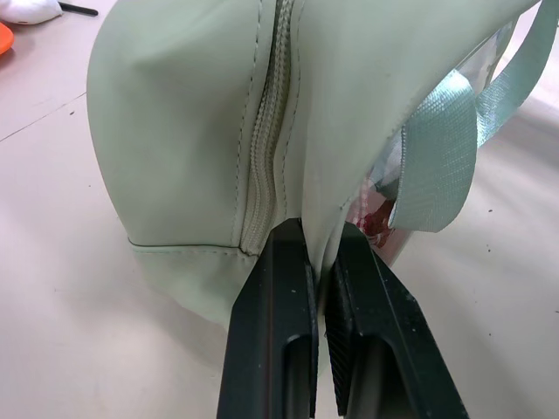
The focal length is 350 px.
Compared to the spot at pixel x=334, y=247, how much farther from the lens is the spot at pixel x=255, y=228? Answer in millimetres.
42

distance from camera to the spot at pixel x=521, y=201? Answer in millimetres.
245

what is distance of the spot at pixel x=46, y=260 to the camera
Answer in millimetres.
189

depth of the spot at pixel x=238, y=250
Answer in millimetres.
116

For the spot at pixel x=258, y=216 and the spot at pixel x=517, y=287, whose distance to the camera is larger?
spot at pixel x=517, y=287

